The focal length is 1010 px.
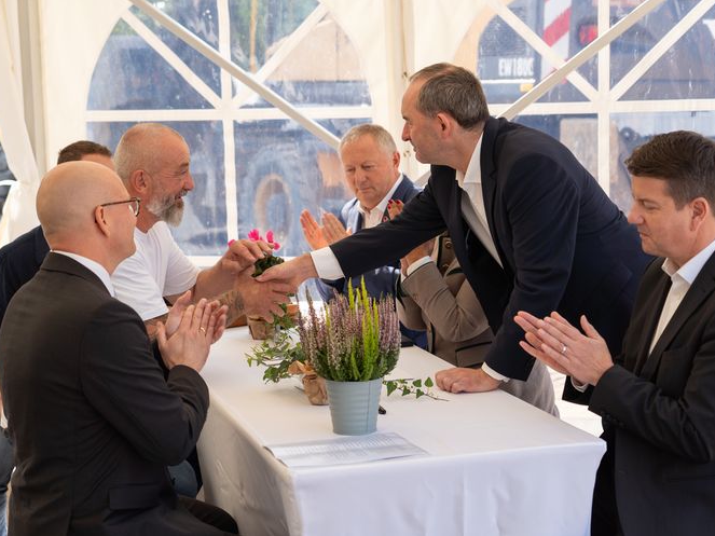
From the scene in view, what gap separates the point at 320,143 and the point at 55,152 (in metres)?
1.67

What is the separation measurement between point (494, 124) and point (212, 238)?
381 centimetres

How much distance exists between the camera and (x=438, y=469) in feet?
7.02

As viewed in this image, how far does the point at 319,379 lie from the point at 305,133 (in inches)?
165

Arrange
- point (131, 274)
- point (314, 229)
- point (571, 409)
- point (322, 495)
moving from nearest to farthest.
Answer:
point (322, 495) → point (131, 274) → point (314, 229) → point (571, 409)

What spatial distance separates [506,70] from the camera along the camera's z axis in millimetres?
6387

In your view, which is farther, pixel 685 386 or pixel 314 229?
pixel 314 229

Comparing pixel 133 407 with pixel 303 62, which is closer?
pixel 133 407

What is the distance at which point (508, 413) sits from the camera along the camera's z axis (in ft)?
8.25

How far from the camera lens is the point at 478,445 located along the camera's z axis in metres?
2.23

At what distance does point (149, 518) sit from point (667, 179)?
141cm

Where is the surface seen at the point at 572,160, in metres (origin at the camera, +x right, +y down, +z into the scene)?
(0.63, -0.32, 2.97)

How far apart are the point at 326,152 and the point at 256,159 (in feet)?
1.51

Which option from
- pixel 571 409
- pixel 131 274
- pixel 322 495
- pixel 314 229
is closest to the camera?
pixel 322 495

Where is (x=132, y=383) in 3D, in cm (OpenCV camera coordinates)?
(-47, 24, 211)

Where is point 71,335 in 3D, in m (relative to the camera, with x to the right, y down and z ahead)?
(-0.60, 0.14, 2.12)

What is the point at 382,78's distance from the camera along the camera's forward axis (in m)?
6.19

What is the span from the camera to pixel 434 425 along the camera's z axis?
241cm

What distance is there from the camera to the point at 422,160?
318 centimetres

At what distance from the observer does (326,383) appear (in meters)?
2.32

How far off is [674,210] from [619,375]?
404mm

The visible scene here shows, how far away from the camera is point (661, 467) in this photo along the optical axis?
7.68 feet
